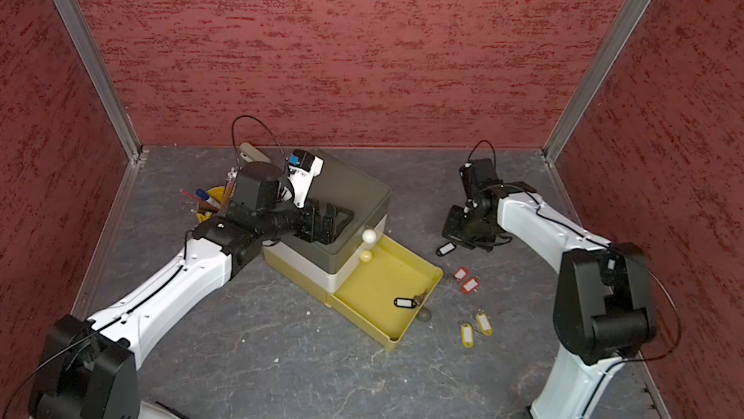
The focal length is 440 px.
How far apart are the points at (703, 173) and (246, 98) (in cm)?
97.3
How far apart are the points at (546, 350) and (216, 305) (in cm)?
68.7
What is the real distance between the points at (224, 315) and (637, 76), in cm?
102.4
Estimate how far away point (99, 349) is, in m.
0.46
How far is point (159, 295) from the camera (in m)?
0.50
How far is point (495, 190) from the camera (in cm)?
71.3
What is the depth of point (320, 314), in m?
0.93
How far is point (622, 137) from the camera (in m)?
0.99
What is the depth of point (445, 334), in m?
0.90
